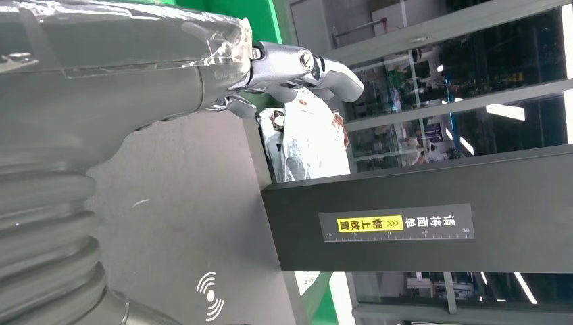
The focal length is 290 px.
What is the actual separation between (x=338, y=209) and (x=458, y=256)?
0.17 metres

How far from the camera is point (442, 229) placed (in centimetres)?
38.8

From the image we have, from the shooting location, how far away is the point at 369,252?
0.44m

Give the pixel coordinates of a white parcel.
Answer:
(307, 139)

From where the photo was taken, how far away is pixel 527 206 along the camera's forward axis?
345mm

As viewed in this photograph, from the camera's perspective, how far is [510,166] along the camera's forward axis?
1.125 ft

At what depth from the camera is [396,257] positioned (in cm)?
42.2

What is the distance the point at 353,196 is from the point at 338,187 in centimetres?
2.5

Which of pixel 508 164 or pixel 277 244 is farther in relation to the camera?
pixel 277 244

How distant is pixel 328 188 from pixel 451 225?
0.566 ft

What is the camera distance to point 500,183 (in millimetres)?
350

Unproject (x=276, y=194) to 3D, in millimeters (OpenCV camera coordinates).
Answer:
(-17, 56, 480)

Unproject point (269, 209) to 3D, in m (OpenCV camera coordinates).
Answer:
(-0.029, 0.082, 0.490)

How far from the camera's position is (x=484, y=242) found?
1.219 ft

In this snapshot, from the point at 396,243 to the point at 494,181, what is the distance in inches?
5.82

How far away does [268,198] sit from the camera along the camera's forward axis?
48.7cm

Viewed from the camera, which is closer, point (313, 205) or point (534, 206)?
point (534, 206)
